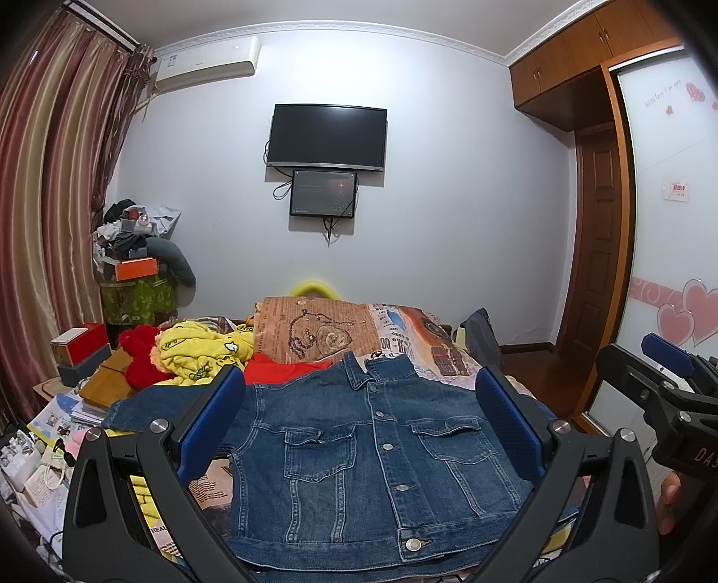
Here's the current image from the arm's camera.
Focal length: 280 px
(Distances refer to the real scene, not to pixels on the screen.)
the point at column 396, row 380 / the point at column 343, row 476 distance	0.30 m
the point at column 527, row 381 / the point at column 247, row 103 distance	2.68 m
the point at column 545, row 143 / the point at column 314, row 215 distance	1.98 m
